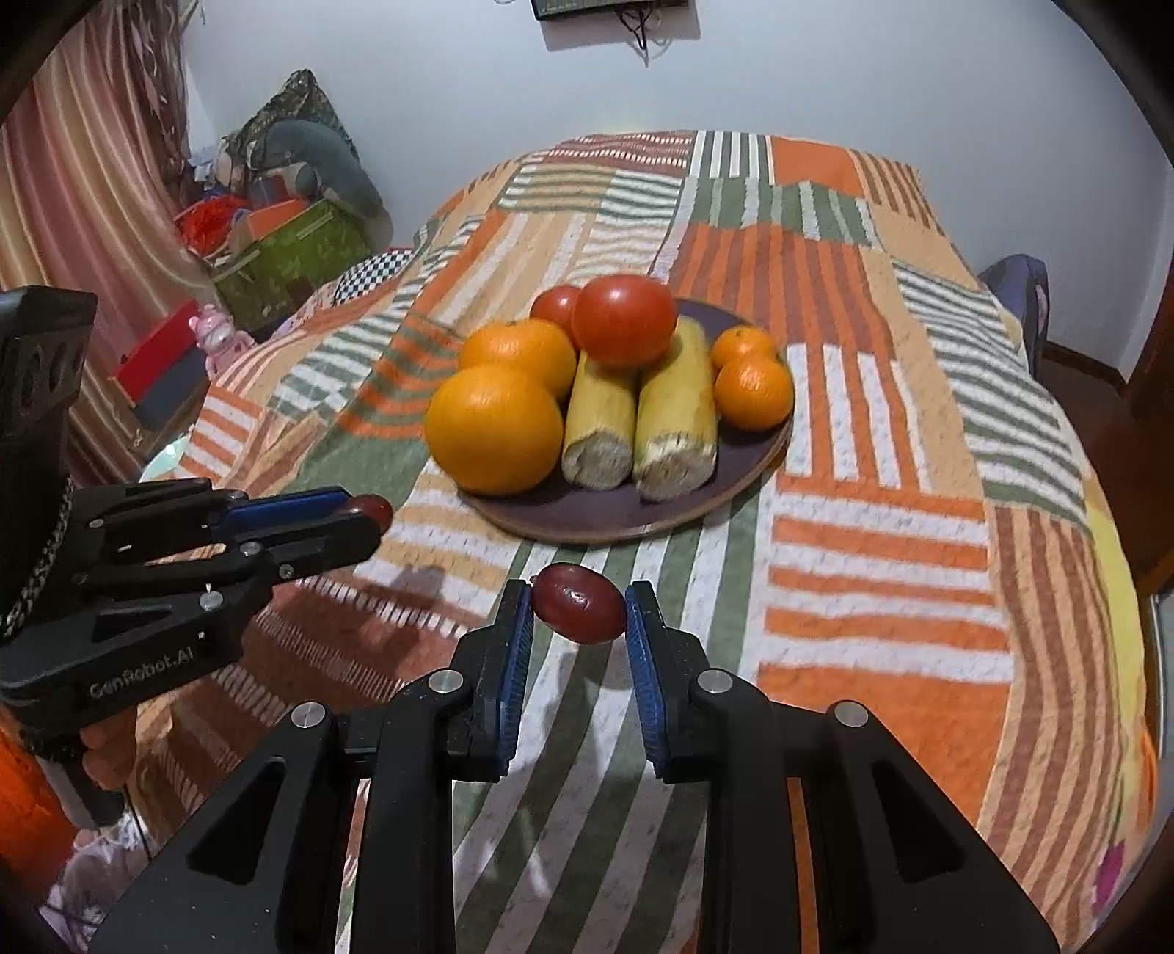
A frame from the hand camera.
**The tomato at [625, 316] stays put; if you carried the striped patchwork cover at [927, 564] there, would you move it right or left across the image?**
left

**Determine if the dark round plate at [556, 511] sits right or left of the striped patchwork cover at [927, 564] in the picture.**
left

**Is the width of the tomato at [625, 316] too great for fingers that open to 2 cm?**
yes

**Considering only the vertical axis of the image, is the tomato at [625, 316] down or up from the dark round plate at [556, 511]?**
up

